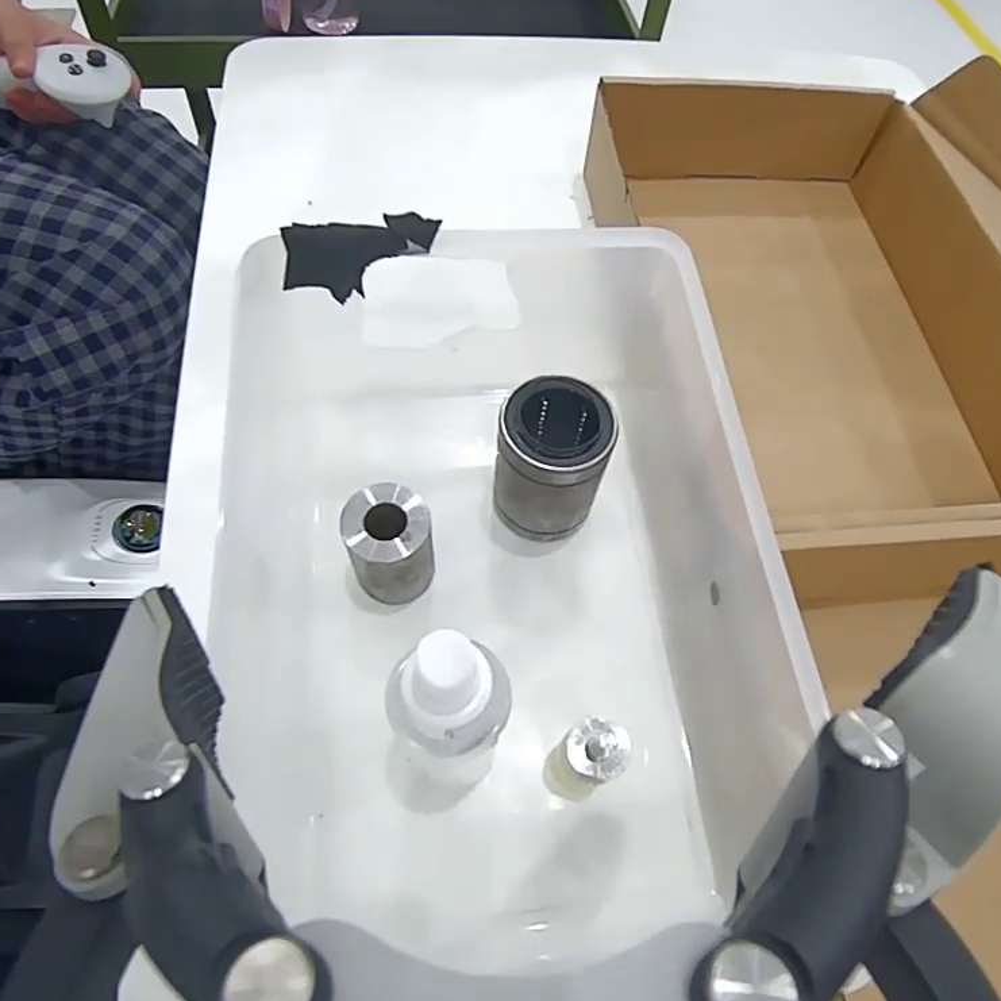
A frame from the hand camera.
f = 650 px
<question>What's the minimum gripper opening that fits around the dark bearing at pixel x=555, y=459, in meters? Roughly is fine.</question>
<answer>It measures about 0.05m.</answer>
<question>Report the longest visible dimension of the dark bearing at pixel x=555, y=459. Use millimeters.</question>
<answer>Maybe 81mm.</answer>
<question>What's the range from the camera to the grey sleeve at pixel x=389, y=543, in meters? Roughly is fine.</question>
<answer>About 0.27m.</answer>
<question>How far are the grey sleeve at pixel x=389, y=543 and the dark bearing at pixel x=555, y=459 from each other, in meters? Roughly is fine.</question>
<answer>Somewhere around 0.08m.</answer>
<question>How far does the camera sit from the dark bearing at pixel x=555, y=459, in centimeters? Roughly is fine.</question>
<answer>Depth: 27cm.</answer>
